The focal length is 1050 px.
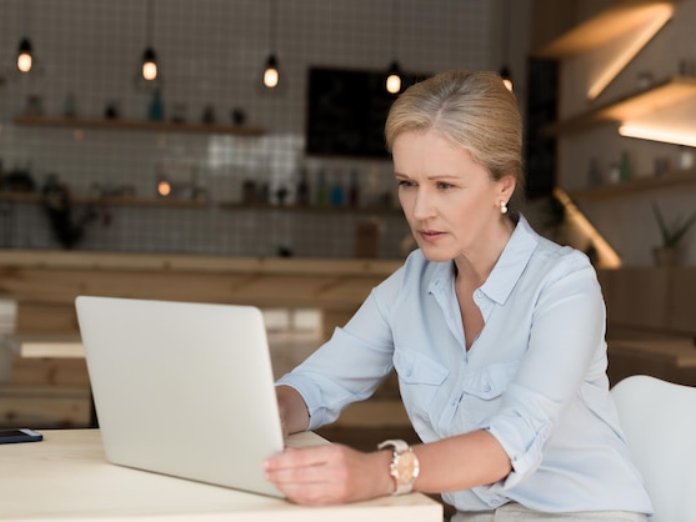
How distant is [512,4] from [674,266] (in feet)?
10.5

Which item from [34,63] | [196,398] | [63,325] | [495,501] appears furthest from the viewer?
[34,63]

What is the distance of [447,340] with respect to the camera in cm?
159

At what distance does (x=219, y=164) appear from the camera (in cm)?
774

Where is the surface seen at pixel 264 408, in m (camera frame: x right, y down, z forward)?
(-0.08, 0.15, 1.03)

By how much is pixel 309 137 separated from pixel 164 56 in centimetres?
120

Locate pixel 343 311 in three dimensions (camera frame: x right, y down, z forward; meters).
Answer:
(-0.02, 0.25, 5.23)

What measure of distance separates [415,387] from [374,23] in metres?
6.62

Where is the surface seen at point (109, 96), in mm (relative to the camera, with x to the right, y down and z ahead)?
(-1707, -1176, 7540)

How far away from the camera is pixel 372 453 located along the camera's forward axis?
108 cm

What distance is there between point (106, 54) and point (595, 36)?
11.3ft

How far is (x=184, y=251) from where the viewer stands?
25.1 feet

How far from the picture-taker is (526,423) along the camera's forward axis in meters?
1.25

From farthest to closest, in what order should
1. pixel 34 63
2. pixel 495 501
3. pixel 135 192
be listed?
pixel 135 192, pixel 34 63, pixel 495 501

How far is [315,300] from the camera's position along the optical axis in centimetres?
569

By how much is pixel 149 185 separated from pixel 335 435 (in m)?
3.38

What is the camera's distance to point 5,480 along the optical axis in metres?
1.16

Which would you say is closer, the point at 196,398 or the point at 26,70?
the point at 196,398

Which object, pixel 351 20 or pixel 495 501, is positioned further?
pixel 351 20

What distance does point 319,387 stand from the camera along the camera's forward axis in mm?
1610

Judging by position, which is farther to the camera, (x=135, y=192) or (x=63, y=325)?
(x=135, y=192)

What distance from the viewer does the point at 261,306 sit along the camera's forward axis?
5.37m

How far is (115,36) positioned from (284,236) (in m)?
1.88
